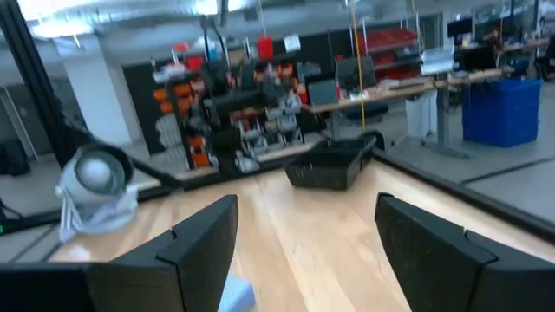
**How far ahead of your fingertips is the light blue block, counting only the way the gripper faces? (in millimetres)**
139 mm.

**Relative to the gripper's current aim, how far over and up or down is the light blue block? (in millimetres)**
56 mm to the left, then 196 mm down.

